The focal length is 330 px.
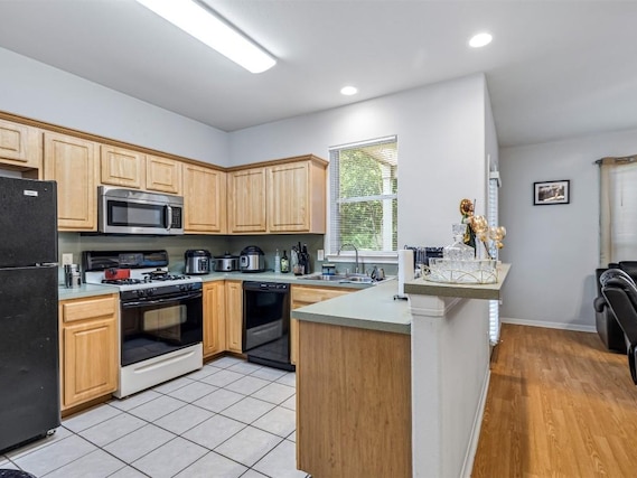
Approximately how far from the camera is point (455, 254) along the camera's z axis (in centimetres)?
136

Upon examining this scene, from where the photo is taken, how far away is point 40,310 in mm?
2217

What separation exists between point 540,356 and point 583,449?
182cm

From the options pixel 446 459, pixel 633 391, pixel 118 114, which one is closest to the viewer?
pixel 446 459

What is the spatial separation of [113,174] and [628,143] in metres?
6.23

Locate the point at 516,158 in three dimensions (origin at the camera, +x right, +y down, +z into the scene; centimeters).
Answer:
(313, -127, 506)

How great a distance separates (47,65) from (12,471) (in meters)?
3.12

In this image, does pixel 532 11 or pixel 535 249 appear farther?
pixel 535 249

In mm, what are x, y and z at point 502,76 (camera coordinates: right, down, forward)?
(1646, -1451, 2878)

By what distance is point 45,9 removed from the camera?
216 cm

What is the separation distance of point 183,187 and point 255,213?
826mm

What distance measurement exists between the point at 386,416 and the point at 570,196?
4.88m

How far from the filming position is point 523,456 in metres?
1.94

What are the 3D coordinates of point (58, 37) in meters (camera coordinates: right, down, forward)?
(-1.86, -1.45, 2.45)

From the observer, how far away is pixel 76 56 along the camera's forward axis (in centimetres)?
269

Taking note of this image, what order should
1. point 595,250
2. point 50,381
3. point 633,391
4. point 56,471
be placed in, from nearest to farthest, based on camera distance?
1. point 56,471
2. point 50,381
3. point 633,391
4. point 595,250

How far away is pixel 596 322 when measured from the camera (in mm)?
4257

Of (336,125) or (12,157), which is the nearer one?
(12,157)

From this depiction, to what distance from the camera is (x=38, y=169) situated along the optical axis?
2.61m

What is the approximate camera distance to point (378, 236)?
3.46 metres

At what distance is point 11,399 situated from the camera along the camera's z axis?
82.4 inches

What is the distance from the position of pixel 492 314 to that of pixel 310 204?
7.34 feet

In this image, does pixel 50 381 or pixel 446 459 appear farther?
pixel 50 381
